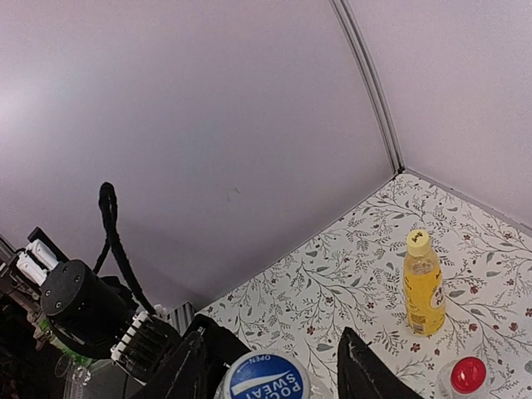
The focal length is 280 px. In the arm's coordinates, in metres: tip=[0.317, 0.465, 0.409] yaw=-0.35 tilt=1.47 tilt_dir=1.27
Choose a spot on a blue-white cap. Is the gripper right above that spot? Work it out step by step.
Blue-white cap: pixel (266, 378)
Going straight down, the gripper lands: below the image
Error right in the image ≈ -0.002 m
Error up in the image ≈ -0.015 m, ignoring height (the point only appears above the landing spot because of the viewpoint)
Image right, in the arm's axes = (cos(yaw), sin(yaw)) = (cos(-0.35), sin(-0.35)) = (0.939, -0.343)
Image up, in the arm's axes = (-sin(yaw), cos(yaw)) = (0.343, 0.939)
Move = error right · image right + error up · image up = -0.002 · (0.939, -0.343) + (-0.015) · (0.343, 0.939) = (-0.007, -0.013) m
Target = tip + move = (0.317, 0.465) + (-0.007, -0.013) = (0.310, 0.452) m
Length of the move = √((-0.007)² + (-0.013)²) = 0.015 m
Lined up (within 0.02 m)? 0.015 < 0.02, so yes
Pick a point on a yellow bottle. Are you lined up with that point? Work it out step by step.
Yellow bottle: pixel (424, 291)
Going straight down, the gripper lands: below the image
Error right in the image ≈ 0.102 m
Error up in the image ≈ 0.156 m
Image right, in the arm's axes = (cos(yaw), sin(yaw)) = (cos(-0.35), sin(-0.35)) = (0.939, -0.343)
Image up, in the arm's axes = (-sin(yaw), cos(yaw)) = (0.343, 0.939)
Move = error right · image right + error up · image up = 0.102 · (0.939, -0.343) + 0.156 · (0.343, 0.939) = (0.149, 0.111) m
Target = tip + move = (0.317, 0.465) + (0.149, 0.111) = (0.466, 0.576) m
Length of the move = √(0.149² + 0.111²) = 0.186 m
Lined up (within 0.02 m)? 0.186 ≥ 0.02, so no
